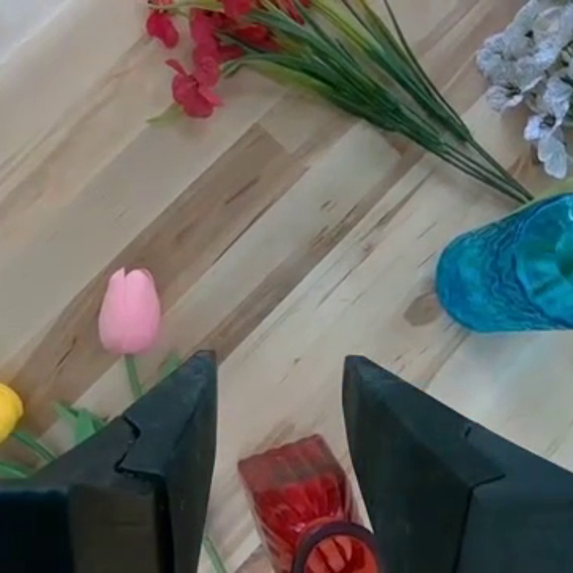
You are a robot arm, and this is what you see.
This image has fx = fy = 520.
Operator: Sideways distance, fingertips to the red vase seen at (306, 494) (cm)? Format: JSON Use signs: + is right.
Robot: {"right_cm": 1.8}
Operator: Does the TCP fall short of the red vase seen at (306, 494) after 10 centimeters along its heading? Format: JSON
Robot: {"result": false}
